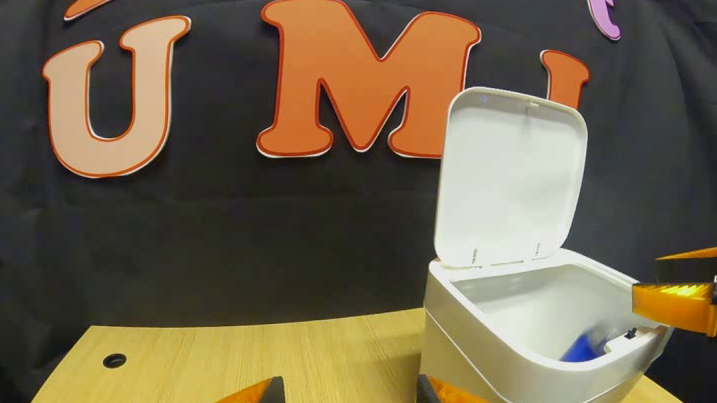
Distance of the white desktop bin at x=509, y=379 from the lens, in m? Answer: ~0.156 m
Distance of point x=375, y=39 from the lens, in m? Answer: ~0.463 m
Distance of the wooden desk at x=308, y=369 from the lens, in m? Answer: ~0.486 m
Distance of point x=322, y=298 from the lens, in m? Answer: ~0.609 m
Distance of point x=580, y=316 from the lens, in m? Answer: ~0.301 m
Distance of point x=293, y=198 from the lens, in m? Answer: ~0.526 m
